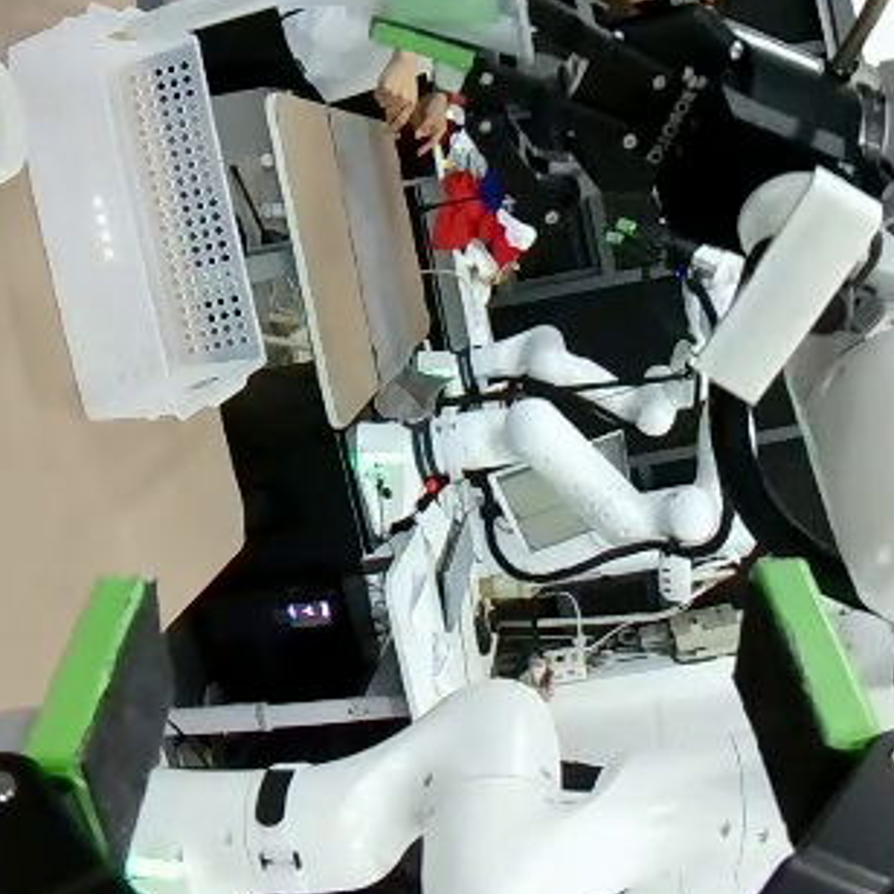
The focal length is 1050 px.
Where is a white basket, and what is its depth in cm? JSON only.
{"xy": [155, 152], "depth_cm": 86.5}
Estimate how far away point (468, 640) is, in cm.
239.9
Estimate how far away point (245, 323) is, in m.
0.858
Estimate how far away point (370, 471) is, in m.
1.892
